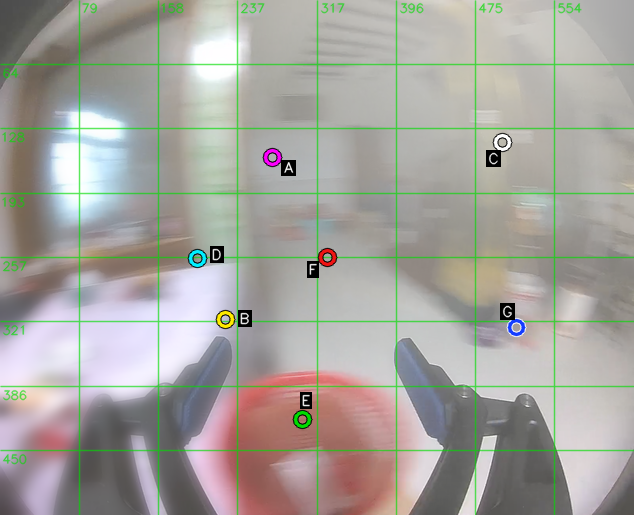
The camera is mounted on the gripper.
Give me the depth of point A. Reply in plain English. Estimated at 399.2 cm.
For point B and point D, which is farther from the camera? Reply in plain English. Point D is the farther one.
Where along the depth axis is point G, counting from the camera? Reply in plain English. The camera is 139.1 cm from point G.
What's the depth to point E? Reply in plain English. Depth: 28.2 cm.
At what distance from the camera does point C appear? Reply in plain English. About 104.9 cm.
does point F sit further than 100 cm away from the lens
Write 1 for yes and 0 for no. 1
